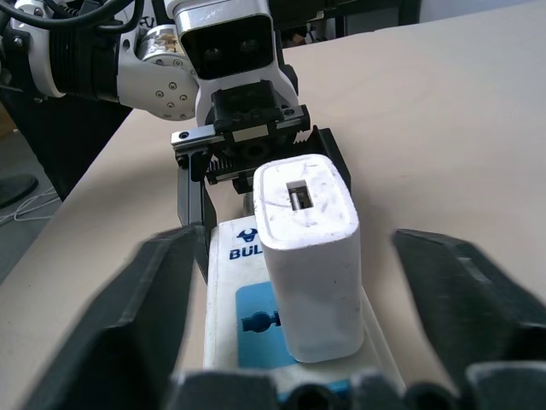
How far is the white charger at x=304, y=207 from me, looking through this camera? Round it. ~0.09 meters
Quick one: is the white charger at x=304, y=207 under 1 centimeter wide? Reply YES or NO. NO
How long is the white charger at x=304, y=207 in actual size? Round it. ~0.06 meters
